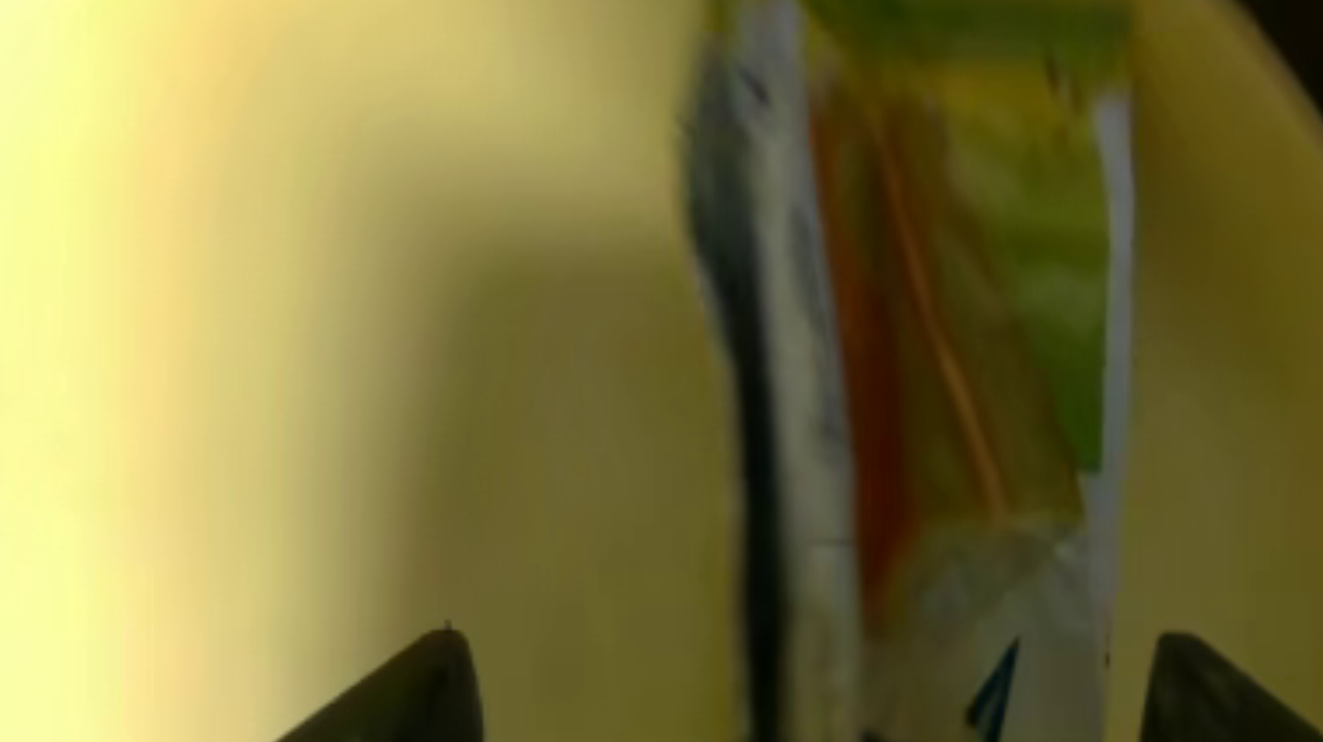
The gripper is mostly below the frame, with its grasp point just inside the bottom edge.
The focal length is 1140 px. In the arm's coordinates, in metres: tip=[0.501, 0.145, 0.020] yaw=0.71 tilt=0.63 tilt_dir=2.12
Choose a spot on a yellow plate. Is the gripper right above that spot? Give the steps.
Yellow plate: at (204, 383)
Spot straight below the gripper: (783, 719)
Offset right in the image ≈ -0.056 m
Offset up in the image ≈ 0.031 m
Image right, in the arm's axes = (cos(yaw), sin(yaw)) = (cos(0.71), sin(0.71)) = (0.758, 0.652)
Image up, in the arm's axes = (-sin(yaw), cos(yaw)) = (-0.652, 0.758)
Move = offset right × image right + offset up × image up = -0.056 × (0.758, 0.652) + 0.031 × (-0.652, 0.758) = (-0.063, -0.013) m
New position = tip + move = (0.501, 0.145) + (-0.063, -0.013) = (0.438, 0.132) m
Distance to move = √((-0.063)² + (-0.013)²) = 0.064 m
Lined up (within 0.02 m)? 0.064 ≥ 0.02, so no
